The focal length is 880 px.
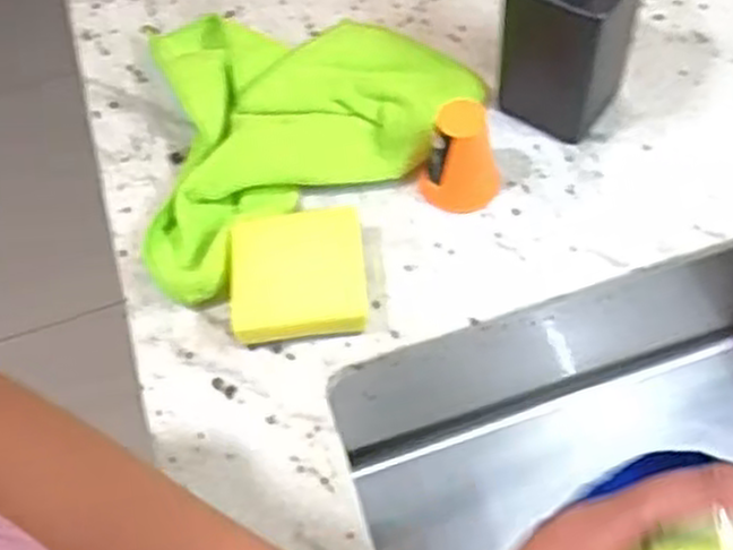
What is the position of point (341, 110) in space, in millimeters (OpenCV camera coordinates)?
(-17, -113, 598)

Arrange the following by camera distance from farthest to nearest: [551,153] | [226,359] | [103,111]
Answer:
[103,111], [551,153], [226,359]

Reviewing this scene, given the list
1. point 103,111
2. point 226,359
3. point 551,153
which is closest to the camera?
point 226,359

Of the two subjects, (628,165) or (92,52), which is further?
(92,52)

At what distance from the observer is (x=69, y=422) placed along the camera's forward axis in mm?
339

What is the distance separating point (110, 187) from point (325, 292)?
7.48 inches

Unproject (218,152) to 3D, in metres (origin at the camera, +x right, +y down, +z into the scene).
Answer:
(-0.095, -0.079, 0.570)

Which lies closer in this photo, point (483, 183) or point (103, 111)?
point (483, 183)

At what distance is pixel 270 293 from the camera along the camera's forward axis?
0.515 meters

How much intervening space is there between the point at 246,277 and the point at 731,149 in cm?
33.3

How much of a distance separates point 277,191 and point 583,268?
202 millimetres

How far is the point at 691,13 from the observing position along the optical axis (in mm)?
641

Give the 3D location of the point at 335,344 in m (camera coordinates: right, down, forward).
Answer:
(-0.018, 0.041, 0.527)

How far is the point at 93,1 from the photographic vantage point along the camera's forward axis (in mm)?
711

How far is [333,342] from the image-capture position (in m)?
0.528

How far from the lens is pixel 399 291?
548 millimetres

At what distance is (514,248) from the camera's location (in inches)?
21.70

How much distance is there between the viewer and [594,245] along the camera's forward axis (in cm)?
54.5

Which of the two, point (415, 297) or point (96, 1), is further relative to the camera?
point (96, 1)

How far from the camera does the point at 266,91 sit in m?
0.613

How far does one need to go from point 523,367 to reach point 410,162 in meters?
0.223

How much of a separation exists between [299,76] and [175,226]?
0.141 meters

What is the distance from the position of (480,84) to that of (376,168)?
0.103 meters
